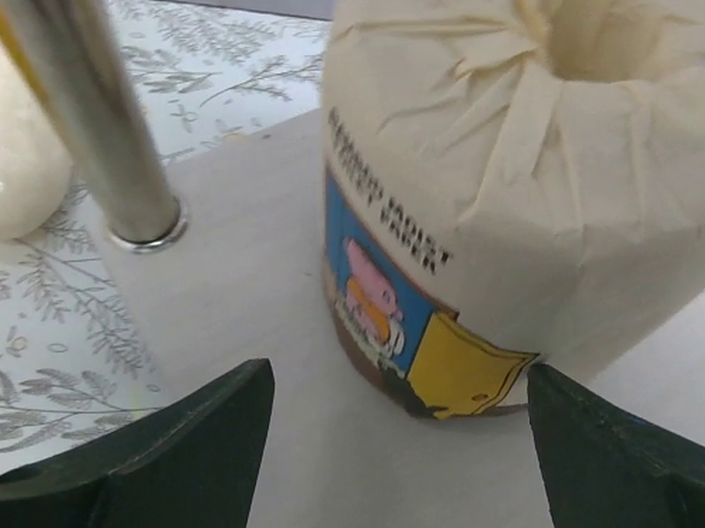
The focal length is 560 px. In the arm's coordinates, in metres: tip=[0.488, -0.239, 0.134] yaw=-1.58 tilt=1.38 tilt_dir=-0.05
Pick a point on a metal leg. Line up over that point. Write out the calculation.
Metal leg: pixel (44, 7)
Spot straight below the gripper: (398, 376)
Error right in the picture ≈ -0.088 m
Error up in the picture ≈ 0.059 m
Picture right, in the arm's axes = (cos(yaw), sin(yaw)) = (cos(-1.58), sin(-1.58)) = (-0.009, -1.000)
Picture up, in the arm's axes = (-sin(yaw), cos(yaw)) = (1.000, -0.009)
Move = error right × picture right + error up × picture up = -0.088 × (-0.009, -1.000) + 0.059 × (1.000, -0.009) = (0.060, 0.087) m
Target = tip + move = (0.488, -0.239) + (0.060, 0.087) = (0.548, -0.152) m
Length of the move = √(0.060² + 0.087²) = 0.106 m
Lined up before moving (within 0.02 m)? 0.106 ≥ 0.02, so no
